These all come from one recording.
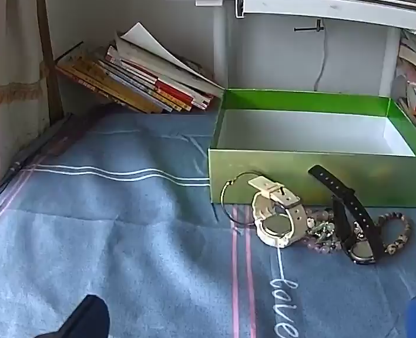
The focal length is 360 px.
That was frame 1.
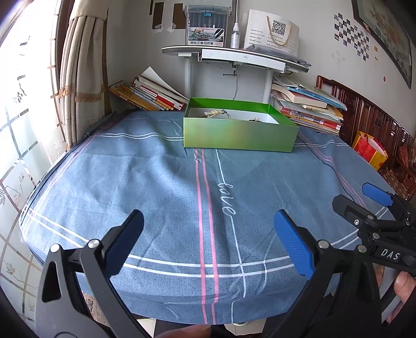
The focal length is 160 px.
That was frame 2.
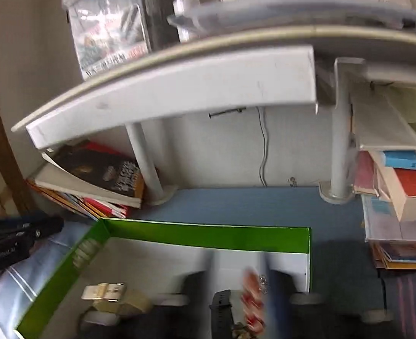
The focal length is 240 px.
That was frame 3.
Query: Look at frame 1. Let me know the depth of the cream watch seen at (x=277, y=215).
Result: roughly 36.7 cm
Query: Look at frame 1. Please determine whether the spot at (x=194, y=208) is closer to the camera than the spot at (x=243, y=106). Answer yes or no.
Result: yes
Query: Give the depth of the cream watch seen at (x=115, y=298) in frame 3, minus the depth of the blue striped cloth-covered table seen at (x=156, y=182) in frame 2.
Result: -7.2 cm
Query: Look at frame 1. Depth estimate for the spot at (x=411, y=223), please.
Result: roughly 37.5 cm
